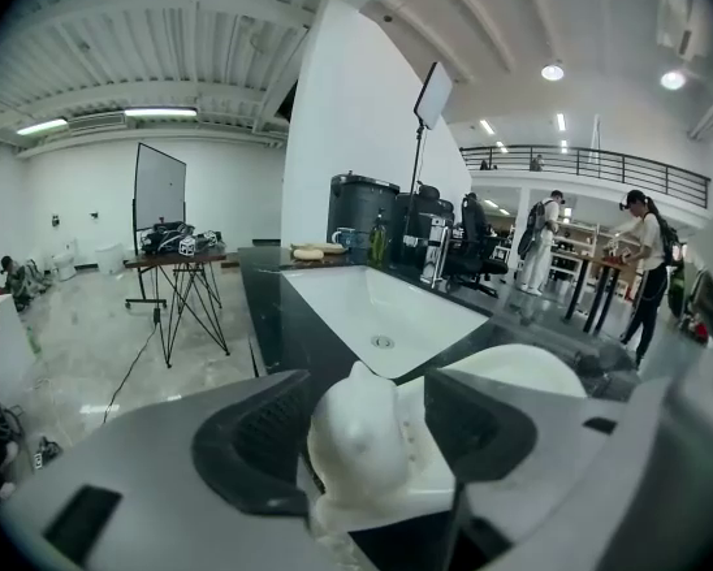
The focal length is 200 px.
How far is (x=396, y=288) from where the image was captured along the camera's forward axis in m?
0.560

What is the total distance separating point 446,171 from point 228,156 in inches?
171.43

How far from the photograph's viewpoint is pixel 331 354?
0.207 meters

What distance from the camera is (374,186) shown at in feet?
4.838

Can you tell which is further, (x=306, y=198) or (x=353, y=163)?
(x=353, y=163)

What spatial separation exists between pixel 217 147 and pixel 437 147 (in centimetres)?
426.0

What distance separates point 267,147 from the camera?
366.1cm

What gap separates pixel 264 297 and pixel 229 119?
4.571m

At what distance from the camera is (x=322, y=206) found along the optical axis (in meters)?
1.221

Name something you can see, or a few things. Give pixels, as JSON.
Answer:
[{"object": "basin", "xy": [379, 310]}]

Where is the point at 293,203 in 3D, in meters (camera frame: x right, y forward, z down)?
(-0.396, 1.137, -0.506)

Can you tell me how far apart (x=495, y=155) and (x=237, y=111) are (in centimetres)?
726.7

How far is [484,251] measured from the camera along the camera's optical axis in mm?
1833

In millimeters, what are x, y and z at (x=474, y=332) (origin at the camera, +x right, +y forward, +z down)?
(188, 282, 77)

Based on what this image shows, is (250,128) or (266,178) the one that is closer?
(250,128)

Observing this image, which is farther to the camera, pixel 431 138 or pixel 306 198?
pixel 431 138

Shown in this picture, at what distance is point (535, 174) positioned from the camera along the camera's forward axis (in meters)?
3.652

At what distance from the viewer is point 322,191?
1.191 metres
